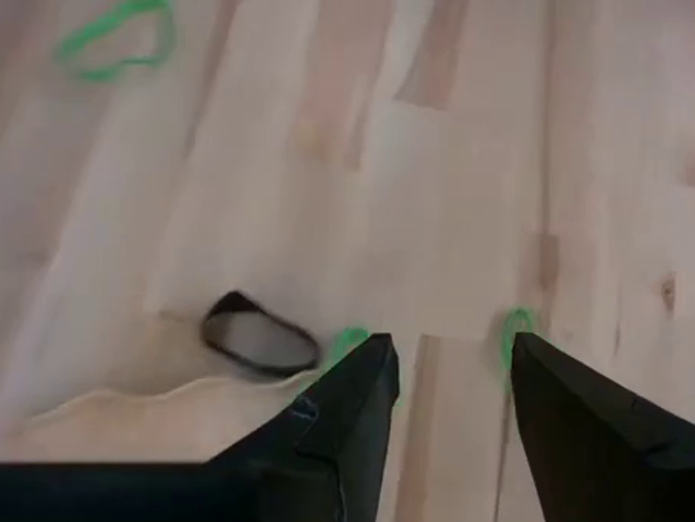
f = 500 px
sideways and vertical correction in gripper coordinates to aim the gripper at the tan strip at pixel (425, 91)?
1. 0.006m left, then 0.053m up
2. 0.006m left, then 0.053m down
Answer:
1
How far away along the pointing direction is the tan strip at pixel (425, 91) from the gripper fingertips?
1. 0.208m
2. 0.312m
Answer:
1
